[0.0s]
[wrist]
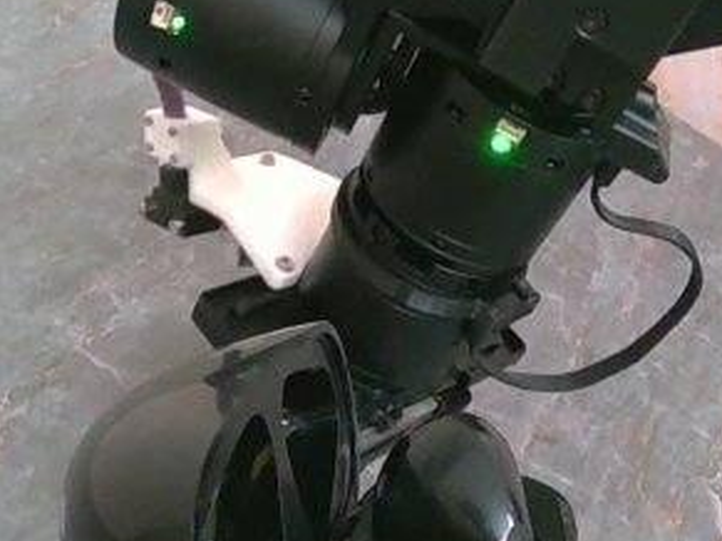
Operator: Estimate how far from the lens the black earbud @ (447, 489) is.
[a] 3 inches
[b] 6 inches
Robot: a
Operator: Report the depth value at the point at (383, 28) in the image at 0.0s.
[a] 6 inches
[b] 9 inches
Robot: b
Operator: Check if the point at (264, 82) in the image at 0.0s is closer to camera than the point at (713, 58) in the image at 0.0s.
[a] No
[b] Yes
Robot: b
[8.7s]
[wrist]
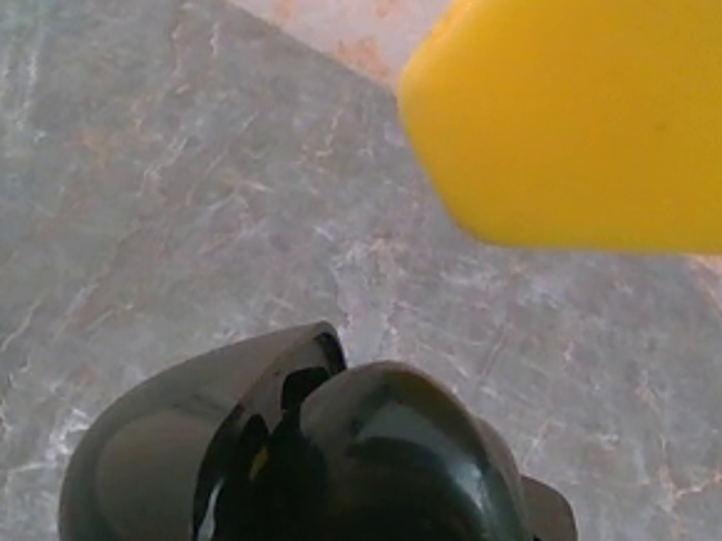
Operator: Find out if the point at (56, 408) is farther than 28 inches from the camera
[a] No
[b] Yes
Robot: a
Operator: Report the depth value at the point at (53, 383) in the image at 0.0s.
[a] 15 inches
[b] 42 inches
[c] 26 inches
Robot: a
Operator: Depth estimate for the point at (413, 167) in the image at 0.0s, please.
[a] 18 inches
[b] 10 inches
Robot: b
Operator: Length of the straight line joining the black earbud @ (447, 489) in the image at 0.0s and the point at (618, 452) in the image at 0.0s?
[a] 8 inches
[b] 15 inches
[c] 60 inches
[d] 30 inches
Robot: b
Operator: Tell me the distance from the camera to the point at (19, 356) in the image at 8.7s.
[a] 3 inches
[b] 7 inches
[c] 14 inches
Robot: c
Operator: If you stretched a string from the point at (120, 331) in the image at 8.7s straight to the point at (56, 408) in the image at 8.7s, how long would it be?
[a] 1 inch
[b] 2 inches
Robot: b
